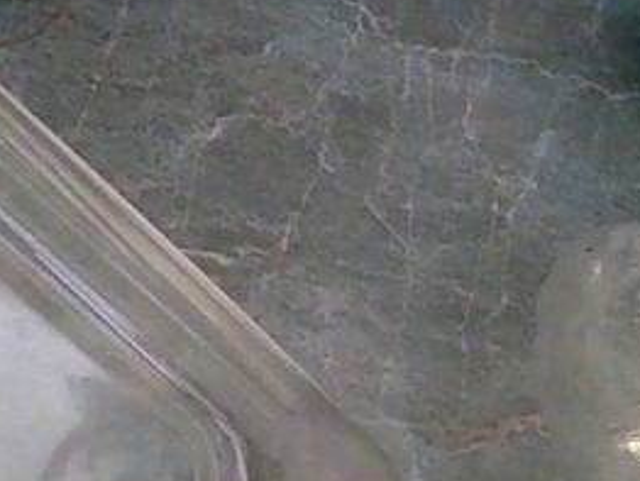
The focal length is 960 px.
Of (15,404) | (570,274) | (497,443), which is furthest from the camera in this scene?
(497,443)

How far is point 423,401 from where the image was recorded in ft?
0.465

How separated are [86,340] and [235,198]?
5.8 centimetres

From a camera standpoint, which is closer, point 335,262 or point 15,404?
point 15,404

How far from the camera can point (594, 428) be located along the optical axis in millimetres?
101

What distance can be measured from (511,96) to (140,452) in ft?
0.291

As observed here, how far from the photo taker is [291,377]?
13.8cm

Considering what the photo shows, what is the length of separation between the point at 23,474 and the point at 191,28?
0.275 ft

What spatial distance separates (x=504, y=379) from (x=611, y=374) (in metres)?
0.043

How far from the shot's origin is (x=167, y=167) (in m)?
0.145

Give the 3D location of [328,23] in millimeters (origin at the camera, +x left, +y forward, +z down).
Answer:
(-1, 152, -33)

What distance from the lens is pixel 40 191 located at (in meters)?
0.093

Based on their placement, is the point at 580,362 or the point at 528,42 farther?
the point at 528,42

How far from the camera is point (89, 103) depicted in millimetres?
146

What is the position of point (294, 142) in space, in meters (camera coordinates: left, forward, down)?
(0.004, 0.148, -0.015)

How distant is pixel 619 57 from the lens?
15.6cm

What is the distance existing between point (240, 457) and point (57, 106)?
76mm

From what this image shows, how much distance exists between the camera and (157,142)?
0.146 m

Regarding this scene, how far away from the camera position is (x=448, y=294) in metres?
0.146

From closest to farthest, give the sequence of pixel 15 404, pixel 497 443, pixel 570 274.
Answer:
pixel 15 404
pixel 570 274
pixel 497 443

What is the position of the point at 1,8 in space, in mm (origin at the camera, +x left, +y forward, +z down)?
(50, 147, -36)

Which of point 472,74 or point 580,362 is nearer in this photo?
point 580,362

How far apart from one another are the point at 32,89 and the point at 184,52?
2.4cm
